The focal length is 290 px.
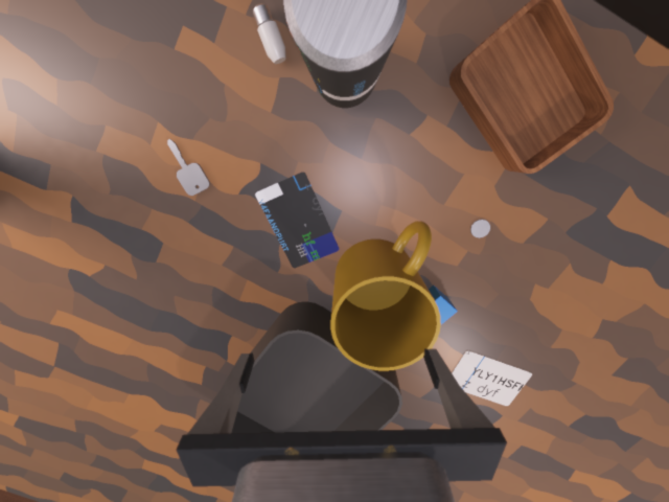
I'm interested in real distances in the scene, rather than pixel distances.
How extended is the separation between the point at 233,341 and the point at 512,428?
36.5 cm

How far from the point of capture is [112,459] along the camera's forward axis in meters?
0.42

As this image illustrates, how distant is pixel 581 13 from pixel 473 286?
24.1 centimetres

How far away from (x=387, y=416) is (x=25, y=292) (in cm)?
42.7

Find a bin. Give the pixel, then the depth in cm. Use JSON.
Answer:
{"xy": [313, 381], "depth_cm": 35.3}

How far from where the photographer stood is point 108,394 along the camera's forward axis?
0.38 meters

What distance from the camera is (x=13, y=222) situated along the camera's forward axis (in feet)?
0.99

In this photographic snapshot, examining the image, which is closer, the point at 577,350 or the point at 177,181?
the point at 177,181

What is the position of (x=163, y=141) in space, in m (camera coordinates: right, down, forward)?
(-0.159, -0.102, 0.271)

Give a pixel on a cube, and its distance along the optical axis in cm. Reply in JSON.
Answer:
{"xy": [442, 303], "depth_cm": 28.7}

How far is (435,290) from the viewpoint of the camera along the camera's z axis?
0.30m

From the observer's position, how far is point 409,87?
249mm

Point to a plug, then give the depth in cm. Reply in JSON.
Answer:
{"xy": [270, 33], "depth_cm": 22.7}

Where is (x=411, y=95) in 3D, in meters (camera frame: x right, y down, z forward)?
(0.066, -0.134, 0.251)

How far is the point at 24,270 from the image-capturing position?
1.055 feet

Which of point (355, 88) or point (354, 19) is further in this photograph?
point (355, 88)

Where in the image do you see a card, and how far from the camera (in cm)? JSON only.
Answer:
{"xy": [298, 220], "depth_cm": 29.0}

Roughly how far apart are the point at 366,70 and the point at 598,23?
231mm

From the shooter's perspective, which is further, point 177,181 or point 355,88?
point 177,181

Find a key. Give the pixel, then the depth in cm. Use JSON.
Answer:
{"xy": [189, 173], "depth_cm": 27.7}

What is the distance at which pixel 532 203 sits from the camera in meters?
0.28

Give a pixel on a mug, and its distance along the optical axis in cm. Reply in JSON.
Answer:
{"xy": [385, 307], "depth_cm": 31.5}

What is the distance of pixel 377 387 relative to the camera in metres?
0.35
